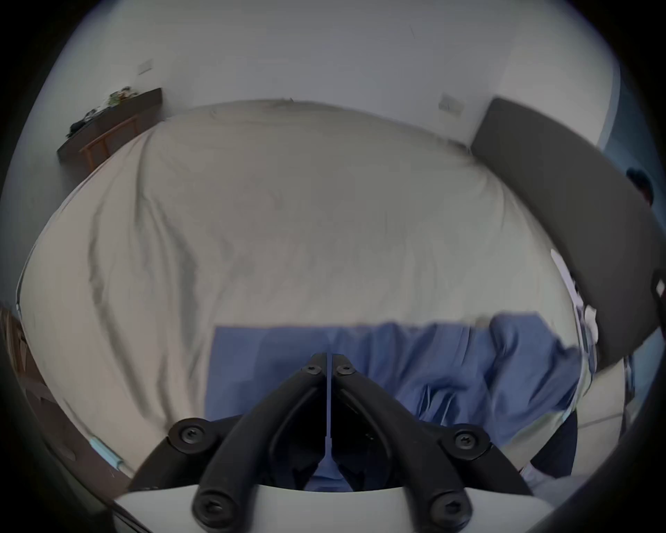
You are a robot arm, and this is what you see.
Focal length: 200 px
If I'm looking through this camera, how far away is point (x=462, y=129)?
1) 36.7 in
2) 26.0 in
1) 36.7 in
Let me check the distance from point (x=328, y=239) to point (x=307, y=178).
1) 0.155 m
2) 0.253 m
1) 0.155 m
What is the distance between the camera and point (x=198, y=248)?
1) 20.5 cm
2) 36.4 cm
1) 20.5 cm
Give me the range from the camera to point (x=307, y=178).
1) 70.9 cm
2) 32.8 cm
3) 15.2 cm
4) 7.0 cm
2) 32.8 cm
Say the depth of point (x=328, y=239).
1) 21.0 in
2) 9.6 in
2) 9.6 in
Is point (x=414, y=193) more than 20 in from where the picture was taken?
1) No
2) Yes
1) No
